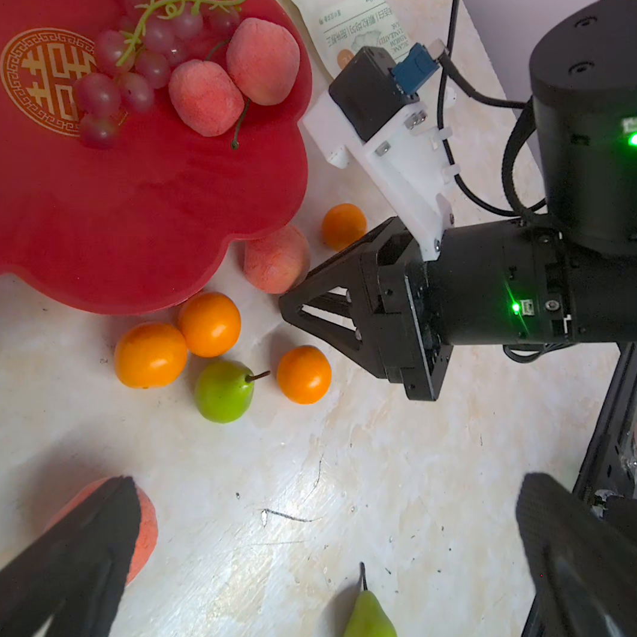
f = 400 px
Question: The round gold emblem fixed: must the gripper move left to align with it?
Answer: Yep.

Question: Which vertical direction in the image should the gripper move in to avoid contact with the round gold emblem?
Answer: Down.

